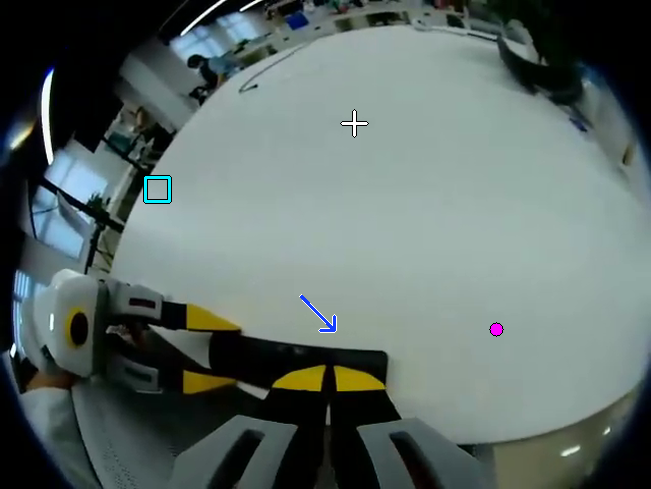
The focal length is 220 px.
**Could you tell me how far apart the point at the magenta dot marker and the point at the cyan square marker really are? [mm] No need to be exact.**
~704 mm

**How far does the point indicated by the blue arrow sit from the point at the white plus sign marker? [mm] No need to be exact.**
~231 mm

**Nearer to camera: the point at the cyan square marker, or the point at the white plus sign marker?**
The point at the white plus sign marker

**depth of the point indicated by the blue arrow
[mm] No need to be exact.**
~141 mm

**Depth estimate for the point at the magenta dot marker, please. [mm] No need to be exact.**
~103 mm

